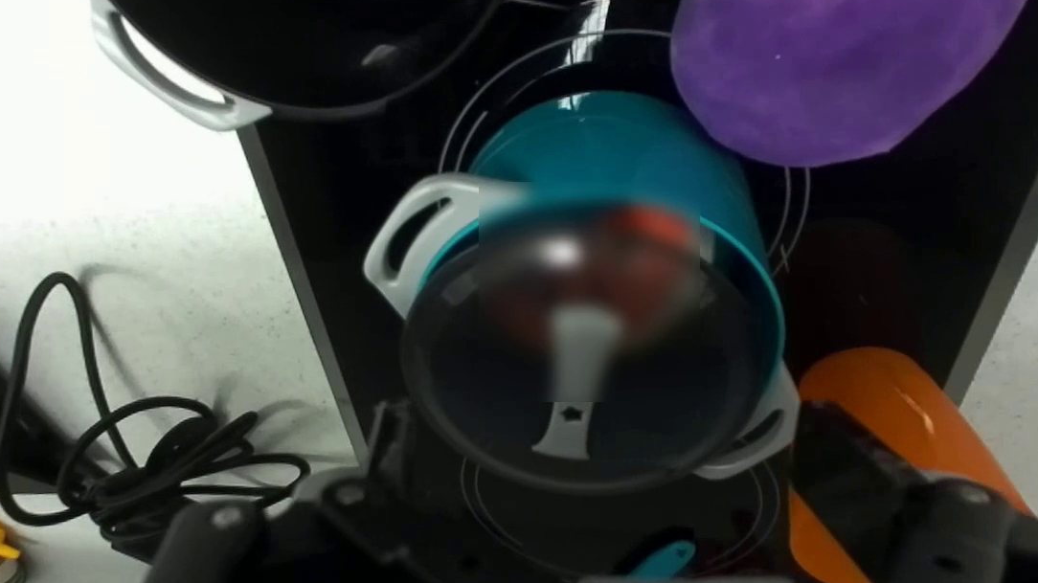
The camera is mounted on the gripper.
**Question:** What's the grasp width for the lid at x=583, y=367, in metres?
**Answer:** 0.109 meters

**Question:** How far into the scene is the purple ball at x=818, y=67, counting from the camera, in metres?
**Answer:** 0.168 meters

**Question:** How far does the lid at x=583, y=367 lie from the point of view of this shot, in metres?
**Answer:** 0.203 meters

